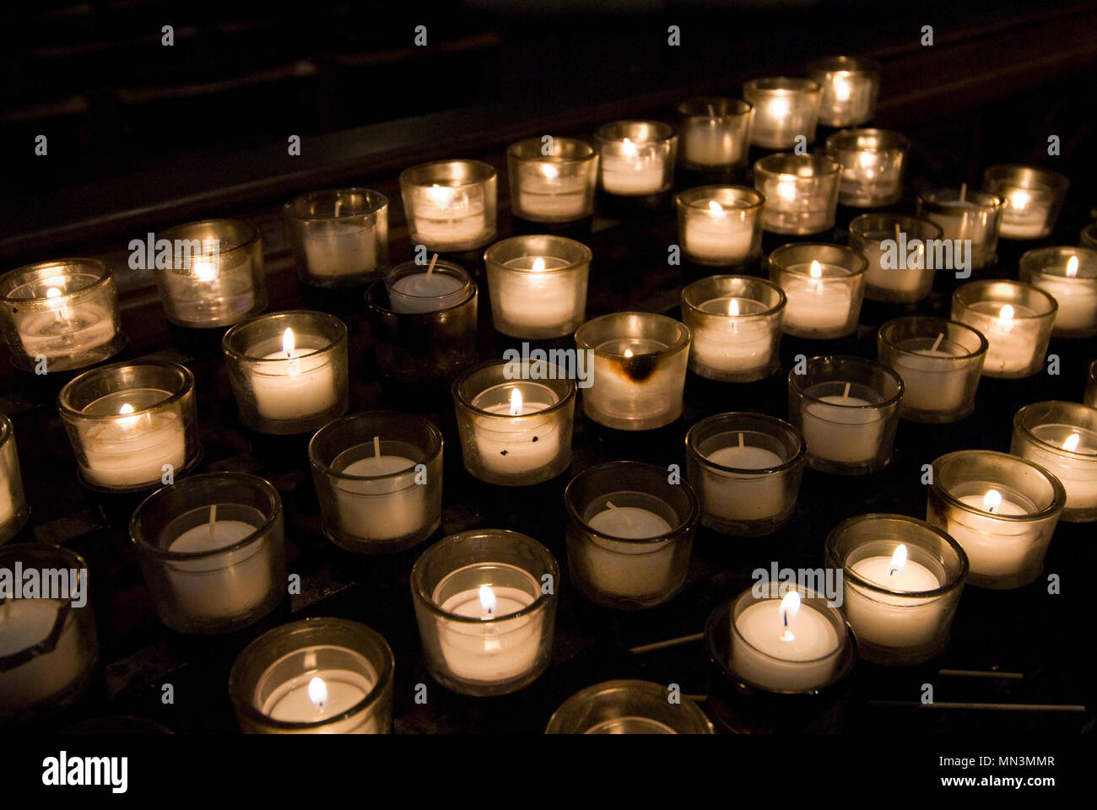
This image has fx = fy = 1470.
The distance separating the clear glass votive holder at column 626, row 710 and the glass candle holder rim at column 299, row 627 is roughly 12.7 cm.
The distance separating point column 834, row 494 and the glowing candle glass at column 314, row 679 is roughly 27.2 cm.
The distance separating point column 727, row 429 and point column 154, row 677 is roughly 27.3 cm.
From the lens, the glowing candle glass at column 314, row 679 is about 54.2 cm away.
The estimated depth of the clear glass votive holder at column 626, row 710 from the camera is 54.0 cm.
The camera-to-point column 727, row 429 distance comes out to 67.6 cm.
